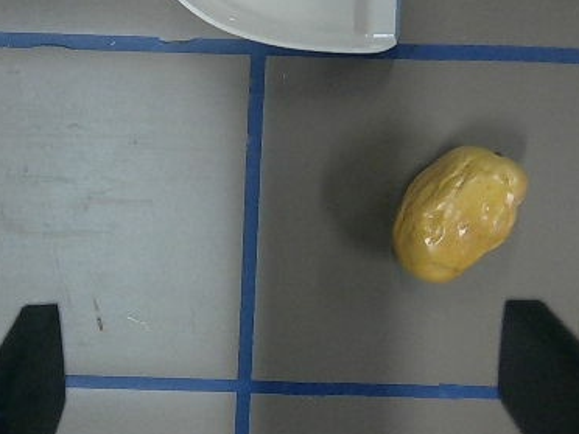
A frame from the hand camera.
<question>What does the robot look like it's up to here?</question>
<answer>It may be moving in to pick up the yellowish lumpy object, though the gripper is still open and not touching it.</answer>
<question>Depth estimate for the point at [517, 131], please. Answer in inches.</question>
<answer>19 inches.</answer>
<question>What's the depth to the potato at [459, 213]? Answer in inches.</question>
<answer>18 inches.</answer>
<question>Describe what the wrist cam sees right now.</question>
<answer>A grey surface is divided into sections by blue tape lines, with a shiny yellow-brown, potato-like object lying right of center. Part of a white item, maybe a dish or container, shows at the top edge. Two dark gripper fingers poke in at the lower left and lower right.</answer>
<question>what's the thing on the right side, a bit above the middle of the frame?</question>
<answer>a yellowish, potato-like object</answer>
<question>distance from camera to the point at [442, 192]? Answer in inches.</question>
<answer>18 inches.</answer>
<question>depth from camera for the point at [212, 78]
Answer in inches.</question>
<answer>18 inches.</answer>
